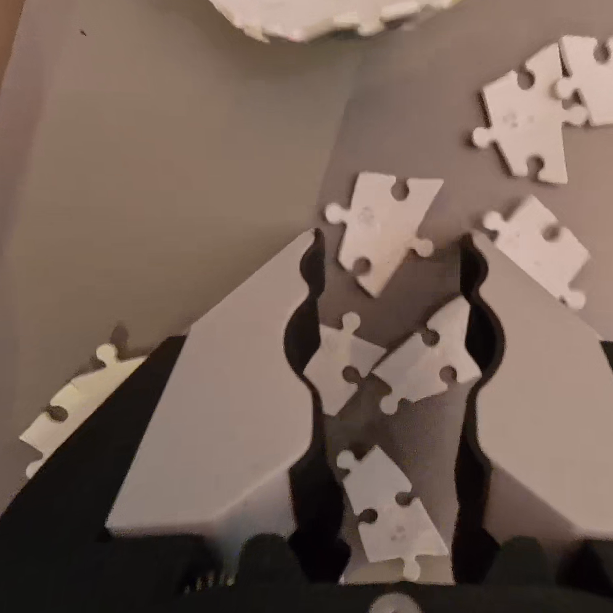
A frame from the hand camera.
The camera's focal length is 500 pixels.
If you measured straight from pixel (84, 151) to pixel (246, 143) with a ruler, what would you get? roughly 51 mm
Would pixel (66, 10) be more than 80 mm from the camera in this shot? Yep
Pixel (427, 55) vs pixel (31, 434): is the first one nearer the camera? Yep
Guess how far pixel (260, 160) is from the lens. The camera is 158 mm from pixel (260, 160).
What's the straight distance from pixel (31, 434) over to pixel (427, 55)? It's about 171 mm.
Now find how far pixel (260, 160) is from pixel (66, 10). About 75 mm apart.
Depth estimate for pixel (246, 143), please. The depth is 158 mm.
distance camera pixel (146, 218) Maybe 167 mm.
